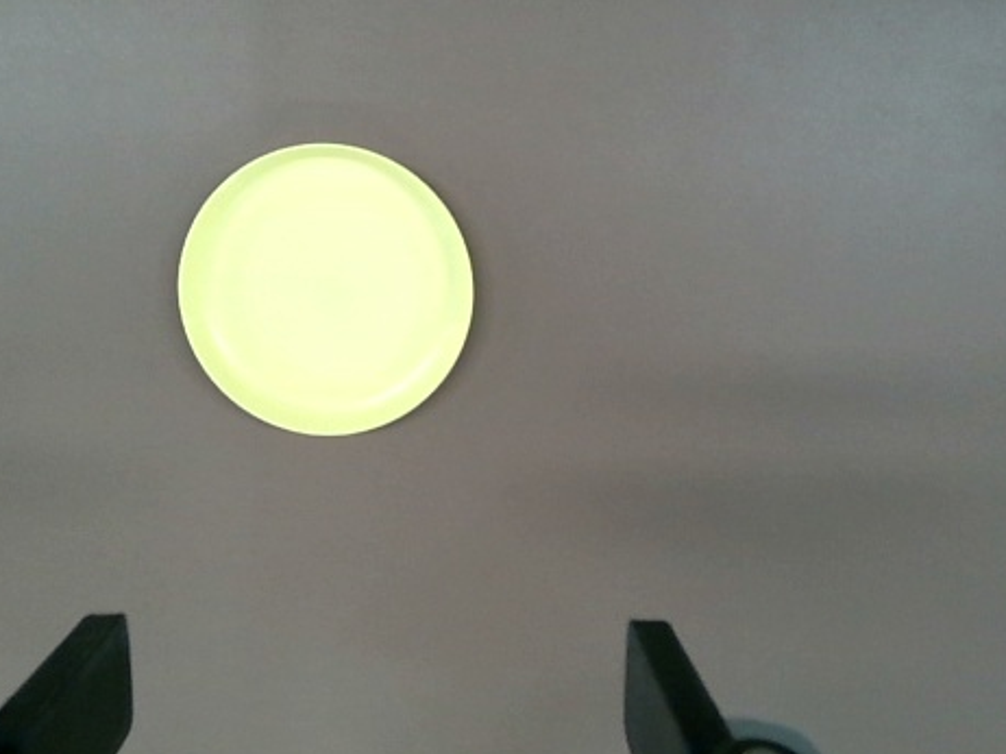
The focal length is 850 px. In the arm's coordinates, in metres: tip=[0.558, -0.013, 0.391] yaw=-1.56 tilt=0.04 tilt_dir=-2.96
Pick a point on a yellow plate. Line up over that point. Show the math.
Yellow plate: at (323, 277)
Going straight down, the gripper lands at: (416, 333)
Error right in the image ≈ -0.059 m
Error up in the image ≈ 0.037 m
Image right, in the arm's axes = (cos(yaw), sin(yaw)) = (cos(-1.56), sin(-1.56)) = (0.011, -1.000)
Image up, in the arm's axes = (-sin(yaw), cos(yaw)) = (1.000, 0.011)
Move = error right * image right + error up * image up = -0.059 * (0.011, -1.000) + 0.037 * (1.000, 0.011) = (0.036, 0.059) m
New position = tip + move = (0.558, -0.013) + (0.036, 0.059) = (0.594, 0.046) m
Distance to move = sqrt(0.036^2 + 0.059^2) = 0.069 m
Already lined up (within 0.02 m)? 0.069 >= 0.02, so no
